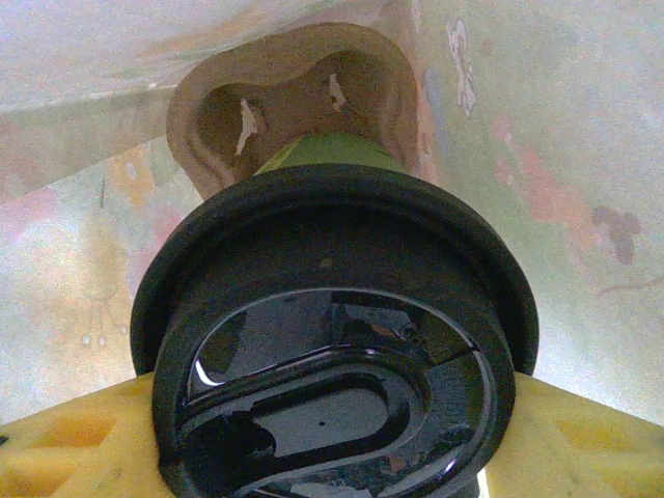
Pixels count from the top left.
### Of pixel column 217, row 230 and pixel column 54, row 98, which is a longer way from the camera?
pixel column 54, row 98

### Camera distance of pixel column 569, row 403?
7.5 cm

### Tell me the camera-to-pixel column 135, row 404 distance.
7.5 cm

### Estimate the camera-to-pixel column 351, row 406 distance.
7.5 cm

